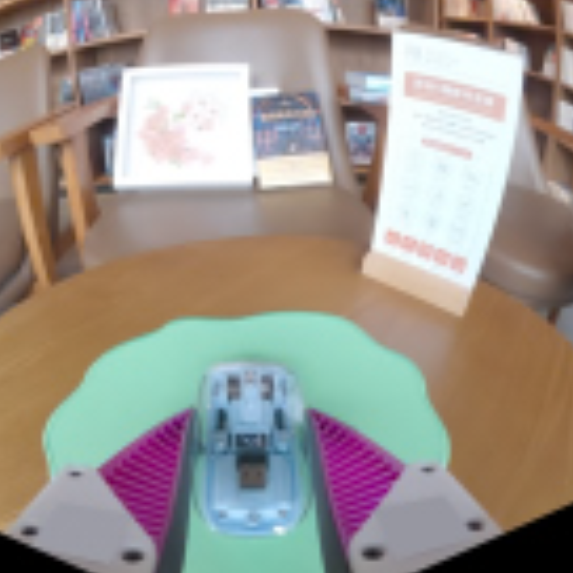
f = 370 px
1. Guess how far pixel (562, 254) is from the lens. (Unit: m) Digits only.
0.588
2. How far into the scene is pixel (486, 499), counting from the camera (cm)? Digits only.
17.0
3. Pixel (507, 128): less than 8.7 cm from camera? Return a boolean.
False
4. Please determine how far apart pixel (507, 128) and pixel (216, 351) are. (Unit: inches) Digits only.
10.6
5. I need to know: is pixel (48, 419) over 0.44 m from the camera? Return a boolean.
False
